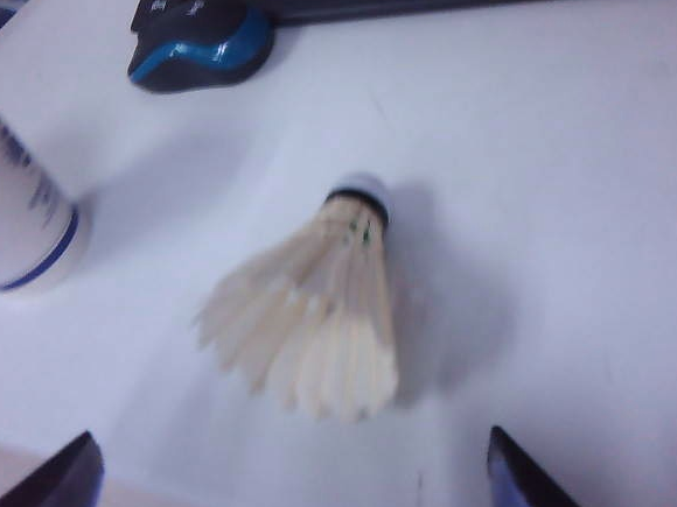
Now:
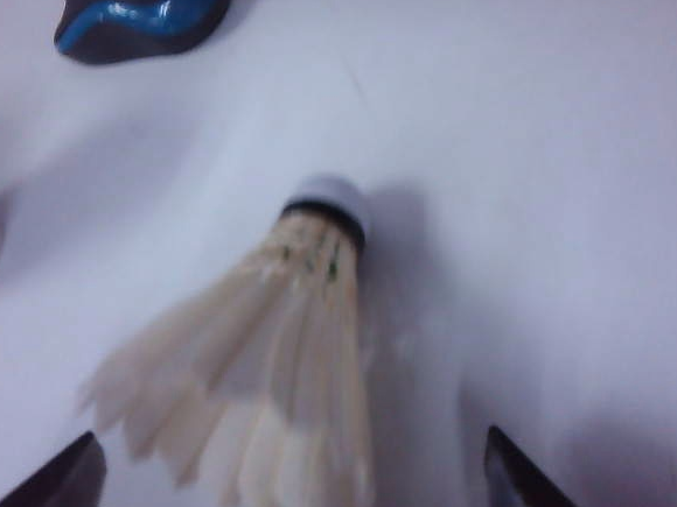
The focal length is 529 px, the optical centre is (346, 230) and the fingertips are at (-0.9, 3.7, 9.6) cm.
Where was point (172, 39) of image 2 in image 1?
[229, 72]
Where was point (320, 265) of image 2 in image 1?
[357, 232]
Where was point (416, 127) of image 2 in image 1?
[427, 139]
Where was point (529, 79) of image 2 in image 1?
[516, 103]
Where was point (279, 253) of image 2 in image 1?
[328, 222]
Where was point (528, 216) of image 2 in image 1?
[512, 202]
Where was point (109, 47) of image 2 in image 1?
[175, 78]
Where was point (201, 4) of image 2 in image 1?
[252, 44]
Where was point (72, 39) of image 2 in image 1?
[146, 72]
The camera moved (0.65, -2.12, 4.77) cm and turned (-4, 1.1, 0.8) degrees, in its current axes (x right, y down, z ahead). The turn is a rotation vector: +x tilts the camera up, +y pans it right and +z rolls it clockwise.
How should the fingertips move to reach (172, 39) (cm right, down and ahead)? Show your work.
Same point in image 1: (229, 72)
Lens distortion: small
Without the rotation = (229, 72) rotated by (4, -1.1, -0.8) degrees = (213, 32)
Shift in x = 213 - 172 = 41 px
Pixels from centre = 213 - 346 = -133 px
Depth = (focal length × move right - pixels from centre × move ahead) / shift = (529 × 0.65 - (-133) × 4.77) / 41 = (343.85 - (-634.41)) / 41 = 978.26 / 41 = 23.9 cm
Right of the camera = (x - centre x) × depth / focal length = (172 - 346) × 23.9 / 529 = -7.9 cm
Down from the camera = (y - centre y) × depth / focal length = (39 - 230) × 23.9 / 529 = -8.6 cm
Offset = (right, down, depth) - fingertips = (-7.9, -8.6, 23.9) - (-0.9, 3.7, 9.6) = (-7.0, -12.3, 14.3) cm
Would the fingertips close on that exact spot? no
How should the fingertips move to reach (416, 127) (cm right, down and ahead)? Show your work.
Same point in image 1: (427, 139)
Lens distortion: small
Without the rotation = (427, 139) rotated by (4, -1.1, -0.8) degrees = (416, 100)
Shift in y = 100 - 127 = -27 px
Pixels from centre = 100 - 230 = -130 px
Depth = (focal length × move down - pixels from centre × move ahead) / shift = (529 × (-2.12) - (-130) × 4.77) / (-27) = (-1121.48 - (-620.1)) / (-27) = -501.38 / (-27) = 18.6 cm
Right of the camera = (x - centre x) × depth / focal length = (416 - 346) × 18.6 / 529 = 2.5 cm
Down from the camera = (y - centre y) × depth / focal length = (127 - 230) × 18.6 / 529 = -3.6 cm
Offset = (right, down, depth) - fingertips = (2.5, -3.6, 18.6) - (-0.9, 3.7, 9.6) = (3.4, -7.3, 9.0) cm
Would the fingertips close on that exact spot? no
